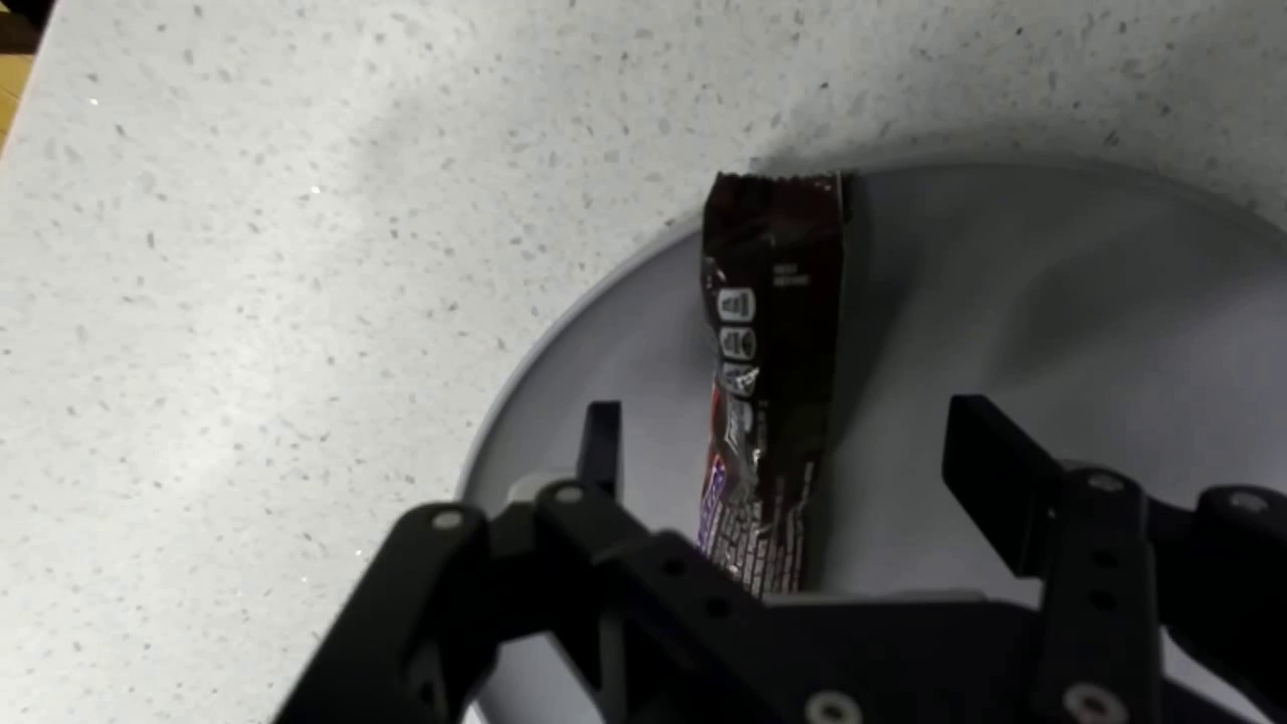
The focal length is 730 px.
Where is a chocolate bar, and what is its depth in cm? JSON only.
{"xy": [774, 392], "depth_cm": 16.1}
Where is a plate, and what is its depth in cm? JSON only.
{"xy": [905, 533], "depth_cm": 21.1}
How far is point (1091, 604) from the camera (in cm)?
8.4
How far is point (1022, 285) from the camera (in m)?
0.181
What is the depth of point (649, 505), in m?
0.212
